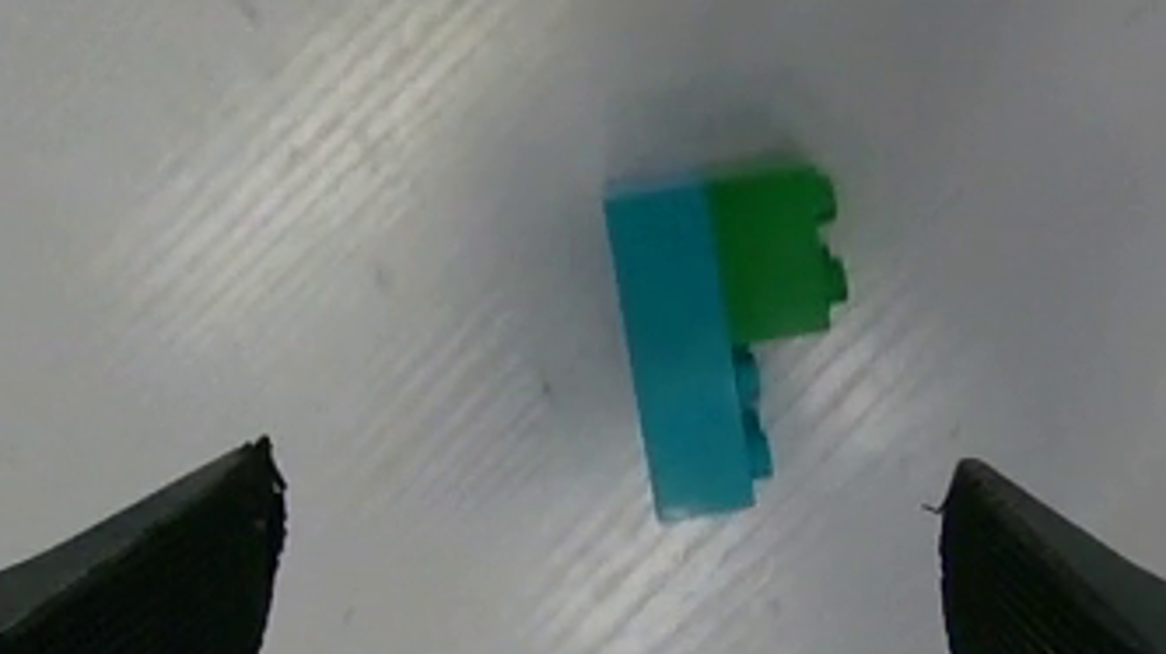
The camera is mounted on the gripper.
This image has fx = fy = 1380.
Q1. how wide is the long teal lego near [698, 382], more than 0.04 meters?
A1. No

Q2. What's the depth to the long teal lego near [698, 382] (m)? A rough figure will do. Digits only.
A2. 0.26

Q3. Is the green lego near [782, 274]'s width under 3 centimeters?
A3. Yes

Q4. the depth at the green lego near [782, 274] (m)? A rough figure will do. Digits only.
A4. 0.25

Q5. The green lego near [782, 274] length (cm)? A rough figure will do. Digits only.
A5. 3

